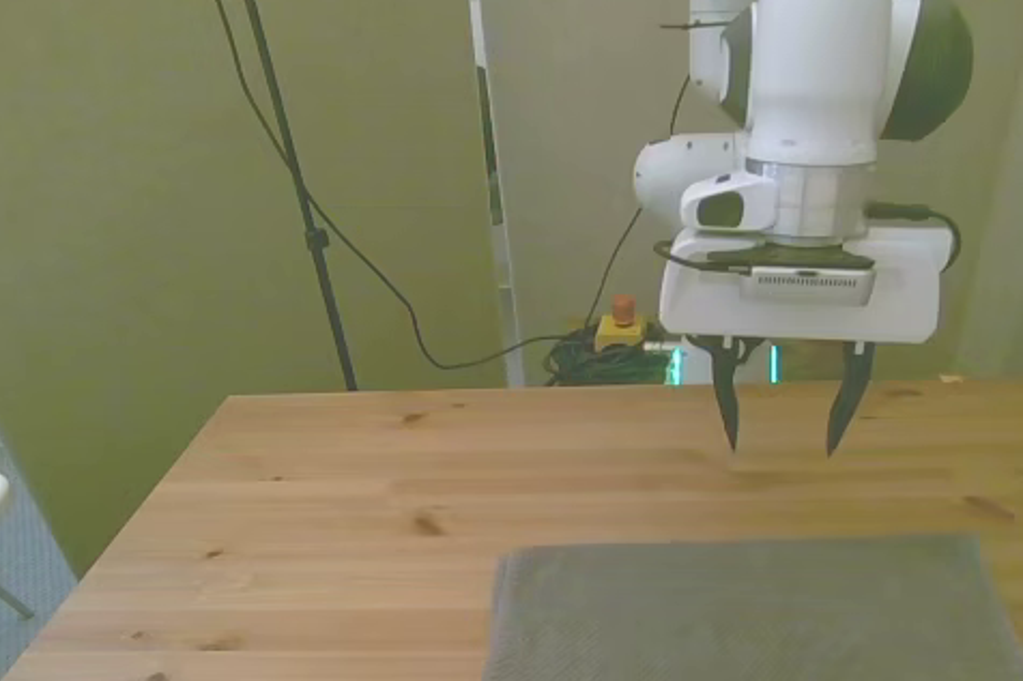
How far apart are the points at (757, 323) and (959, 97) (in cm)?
21.7
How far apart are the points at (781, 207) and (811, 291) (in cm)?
7.1
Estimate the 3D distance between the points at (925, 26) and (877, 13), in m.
0.10
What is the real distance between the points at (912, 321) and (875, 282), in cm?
3.9
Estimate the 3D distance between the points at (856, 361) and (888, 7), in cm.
23.3
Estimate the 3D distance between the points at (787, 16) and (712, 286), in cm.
17.7
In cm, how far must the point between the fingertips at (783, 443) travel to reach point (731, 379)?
7.3
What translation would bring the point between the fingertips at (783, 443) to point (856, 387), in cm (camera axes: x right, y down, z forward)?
4.6, -4.2, -4.0
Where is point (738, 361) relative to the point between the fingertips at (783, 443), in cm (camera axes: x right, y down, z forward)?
-4.2, -6.1, -3.6
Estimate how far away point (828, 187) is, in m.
0.54
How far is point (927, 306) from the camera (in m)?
0.59
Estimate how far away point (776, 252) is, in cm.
58.3
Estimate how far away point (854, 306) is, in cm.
59.9
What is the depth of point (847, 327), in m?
0.61
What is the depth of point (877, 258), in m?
0.58
